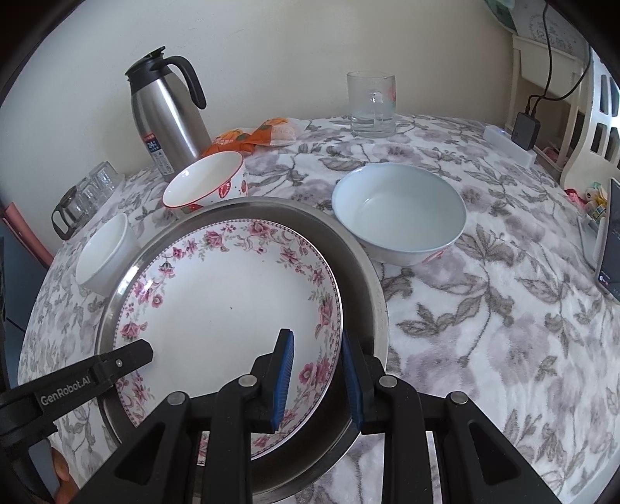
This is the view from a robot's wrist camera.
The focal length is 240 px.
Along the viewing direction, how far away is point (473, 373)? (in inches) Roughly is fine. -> 5 inches
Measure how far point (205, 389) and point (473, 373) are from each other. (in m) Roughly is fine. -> 0.20 meters
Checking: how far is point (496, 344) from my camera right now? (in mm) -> 146 millimeters
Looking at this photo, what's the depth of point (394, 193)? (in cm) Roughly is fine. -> 21 centimeters
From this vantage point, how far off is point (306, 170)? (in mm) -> 311 millimeters
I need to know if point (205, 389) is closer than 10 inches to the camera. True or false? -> true
